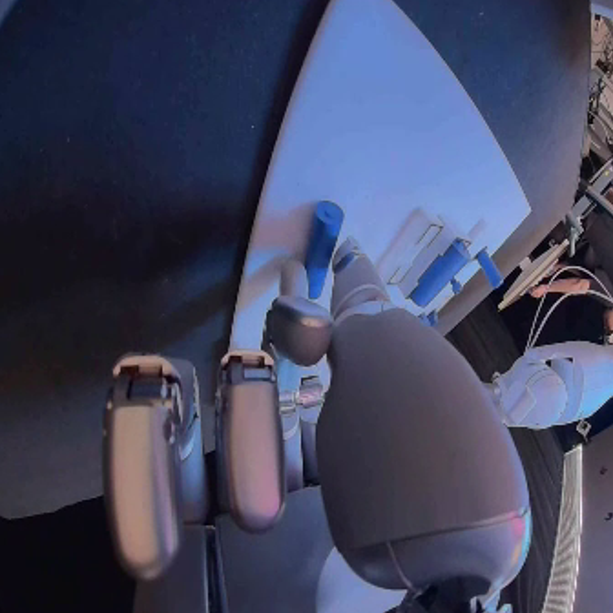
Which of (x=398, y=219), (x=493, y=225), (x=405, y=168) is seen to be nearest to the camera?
(x=405, y=168)

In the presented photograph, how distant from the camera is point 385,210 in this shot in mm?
142

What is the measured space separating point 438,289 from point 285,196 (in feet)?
0.50

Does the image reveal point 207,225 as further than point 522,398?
No

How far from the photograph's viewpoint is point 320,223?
11.3 cm

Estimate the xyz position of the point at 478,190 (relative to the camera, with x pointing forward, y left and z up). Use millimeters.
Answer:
(168, -142, 83)

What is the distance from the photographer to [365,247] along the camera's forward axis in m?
0.16

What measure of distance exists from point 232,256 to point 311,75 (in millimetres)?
75

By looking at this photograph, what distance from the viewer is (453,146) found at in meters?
0.12

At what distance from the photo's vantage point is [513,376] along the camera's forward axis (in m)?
0.30

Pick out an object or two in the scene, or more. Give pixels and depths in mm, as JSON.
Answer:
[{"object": "small blue peg", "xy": [323, 241], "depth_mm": 119}]

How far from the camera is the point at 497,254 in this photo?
34.2 centimetres

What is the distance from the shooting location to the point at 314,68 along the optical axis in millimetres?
72

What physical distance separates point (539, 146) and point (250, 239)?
0.892 ft

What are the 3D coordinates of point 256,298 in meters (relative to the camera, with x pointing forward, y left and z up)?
(0.145, 0.030, 0.004)

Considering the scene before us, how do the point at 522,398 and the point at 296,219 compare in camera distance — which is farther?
the point at 522,398

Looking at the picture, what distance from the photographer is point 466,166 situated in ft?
0.46

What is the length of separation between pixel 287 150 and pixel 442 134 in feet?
0.29
